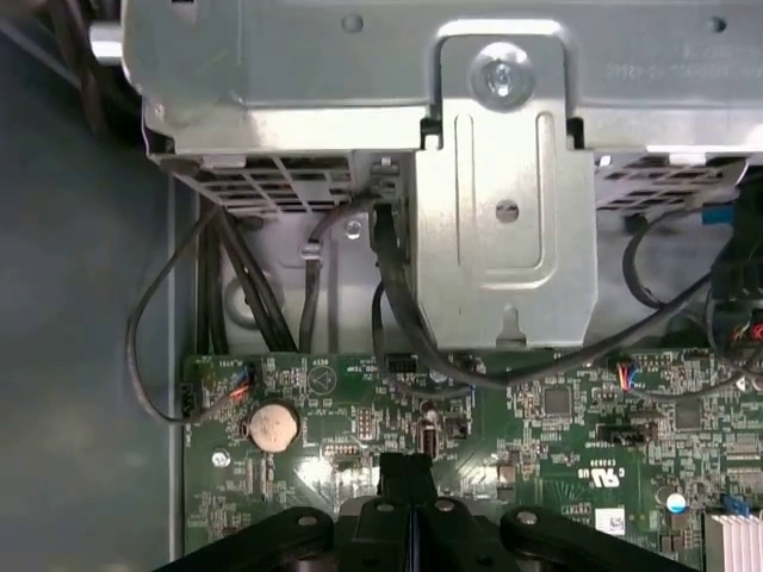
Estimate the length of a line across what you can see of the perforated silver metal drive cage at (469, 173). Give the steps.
True size ≈ 16.9 cm
Opposite edges: (179, 173), (742, 173)
Size in the image = 742 − 179 = 563 px
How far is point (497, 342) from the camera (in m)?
0.125
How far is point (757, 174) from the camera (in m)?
0.155
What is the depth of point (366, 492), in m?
0.204
